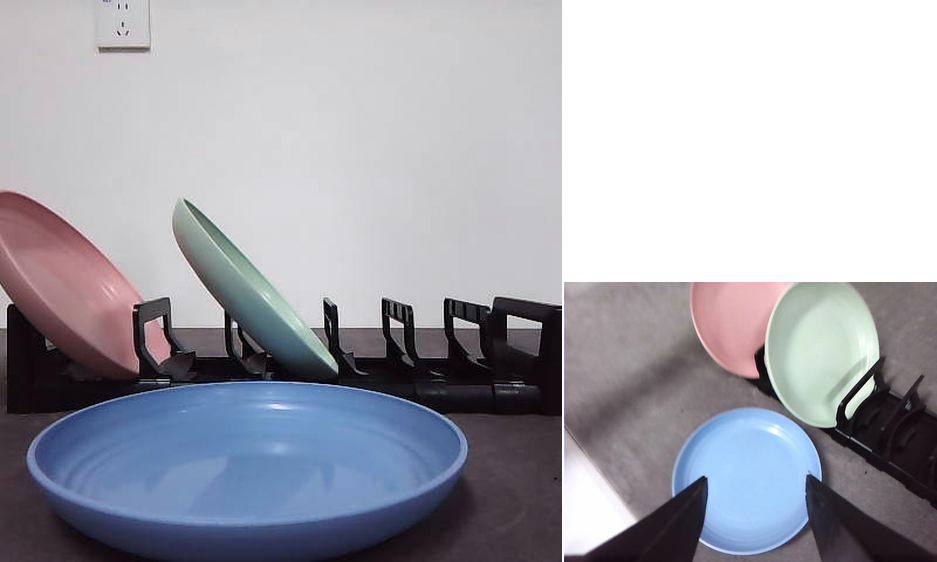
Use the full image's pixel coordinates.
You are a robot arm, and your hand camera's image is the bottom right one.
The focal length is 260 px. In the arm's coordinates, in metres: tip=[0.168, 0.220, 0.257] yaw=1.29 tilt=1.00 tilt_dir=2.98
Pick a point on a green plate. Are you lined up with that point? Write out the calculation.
Green plate: pixel (820, 352)
Spot straight below the gripper: (789, 561)
Error right in the image ≈ 0.068 m
Error up in the image ≈ 0.257 m
Image right, in the arm's axes = (cos(yaw), sin(yaw)) = (cos(1.29), sin(1.29)) = (0.277, 0.961)
Image up, in the arm's axes = (-sin(yaw), cos(yaw)) = (-0.961, 0.277)
Move = error right × image right + error up × image up = 0.068 × (0.277, 0.961) + 0.257 × (-0.961, 0.277) = (-0.228, 0.137) m
Target = tip + move = (0.168, 0.220) + (-0.228, 0.137) = (-0.060, 0.357) m
Distance to move = √((-0.228)² + 0.137²) = 0.266 m
Lined up (within 0.02 m)? 0.266 ≥ 0.02, so no
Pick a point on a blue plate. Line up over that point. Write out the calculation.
Blue plate: pixel (747, 477)
Spot straight below the gripper: (789, 561)
Error right in the image ≈ -0.051 m
Error up in the image ≈ 0.103 m
Image right, in the arm's axes = (cos(yaw), sin(yaw)) = (cos(1.29), sin(1.29)) = (0.277, 0.961)
Image up, in the arm's axes = (-sin(yaw), cos(yaw)) = (-0.961, 0.277)
Move = error right × image right + error up × image up = -0.051 × (0.277, 0.961) + 0.103 × (-0.961, 0.277) = (-0.113, -0.020) m
Target = tip + move = (0.168, 0.220) + (-0.113, -0.020) = (0.055, 0.200) m
Distance to move = √((-0.113)² + (-0.020)²) = 0.115 m
Lined up before the move (within 0.02 m)? 0.115 ≥ 0.02, so no
